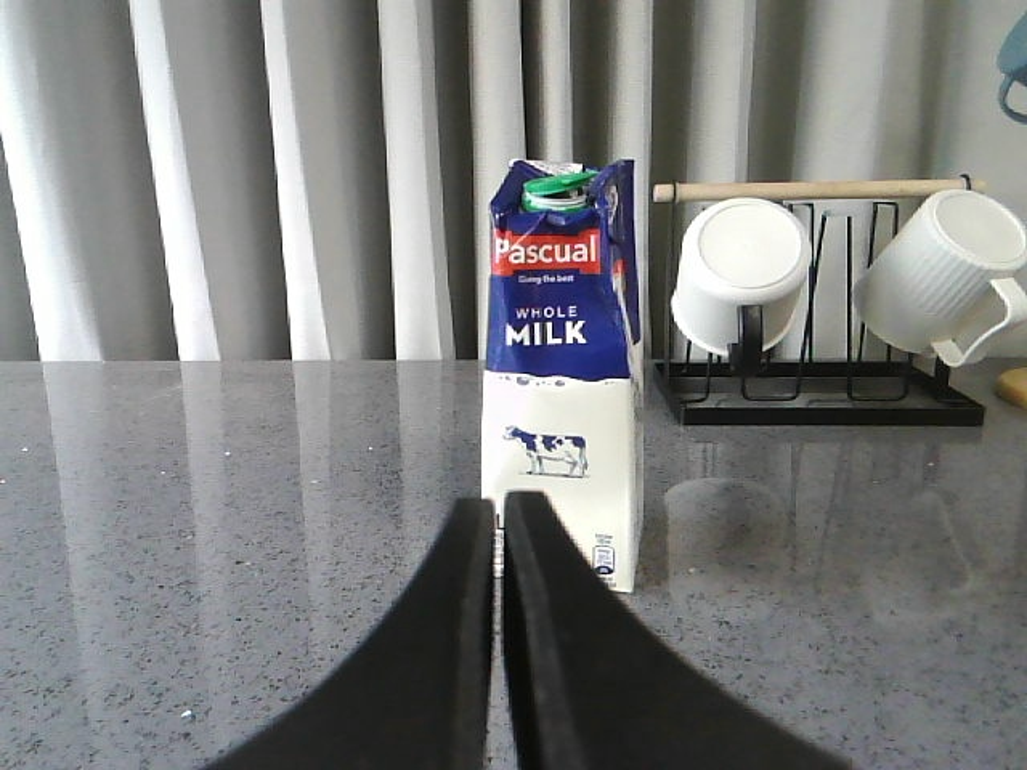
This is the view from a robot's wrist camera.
Is the cup at pixel (x=743, y=268)'s width bigger than 19 cm? (Y/N)
N
How far is it from the cup at pixel (x=743, y=268) over to the rack at pixel (x=864, y=389) (cm)? Digits only.
19.7
wondering how long the cup at pixel (x=743, y=268) is
Use cm. Digits only.
11.6
Next: the rack or the cup at pixel (x=743, y=268), which is closer to the camera?
cup
